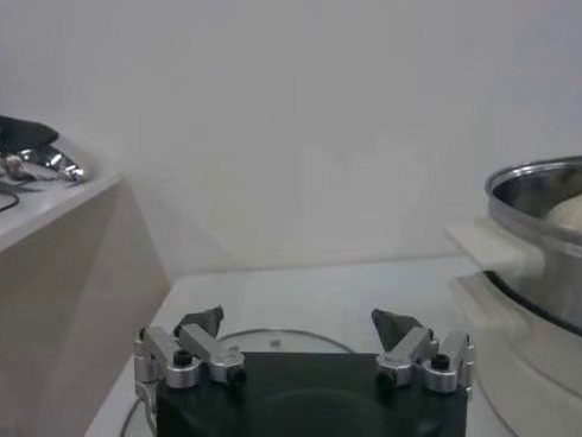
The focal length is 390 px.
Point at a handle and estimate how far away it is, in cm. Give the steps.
Position in the image: (495, 249)
Edge pixels: (454, 225), (537, 275)
Size in pixels = √((537 - 454)² + (275 - 225)²) = 97 px
Physical size ≈ 8.0 cm
Distance = focal length · physical size / size in pixels = 390 · 8.0 / 97 = 32.2 cm
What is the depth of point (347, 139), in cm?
64.0
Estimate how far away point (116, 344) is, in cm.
79.6
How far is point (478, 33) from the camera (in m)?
0.574
